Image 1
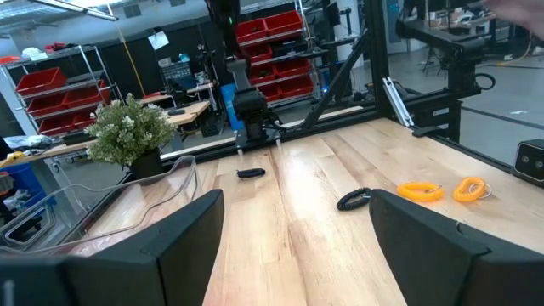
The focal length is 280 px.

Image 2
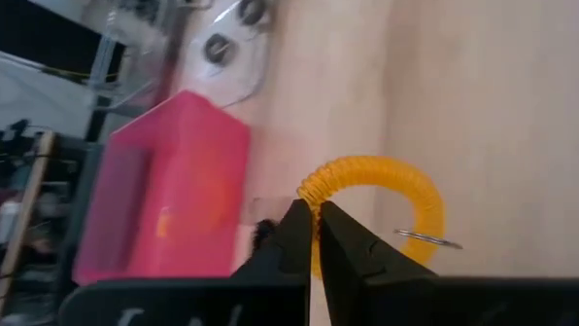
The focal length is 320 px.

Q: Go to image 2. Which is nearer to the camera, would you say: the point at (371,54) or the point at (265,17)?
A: The point at (371,54).
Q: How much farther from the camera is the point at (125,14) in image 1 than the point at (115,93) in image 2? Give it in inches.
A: 118.5 inches.
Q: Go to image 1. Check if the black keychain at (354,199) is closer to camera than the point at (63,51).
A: Yes.
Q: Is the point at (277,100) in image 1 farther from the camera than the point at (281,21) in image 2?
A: Yes.
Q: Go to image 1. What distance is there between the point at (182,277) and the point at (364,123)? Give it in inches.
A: 29.2 inches.
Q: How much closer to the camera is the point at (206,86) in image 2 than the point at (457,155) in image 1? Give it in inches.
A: 3.6 inches.
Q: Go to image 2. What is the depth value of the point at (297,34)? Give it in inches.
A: 11.3 inches.
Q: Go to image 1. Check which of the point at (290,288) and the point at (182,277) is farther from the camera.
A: The point at (290,288).
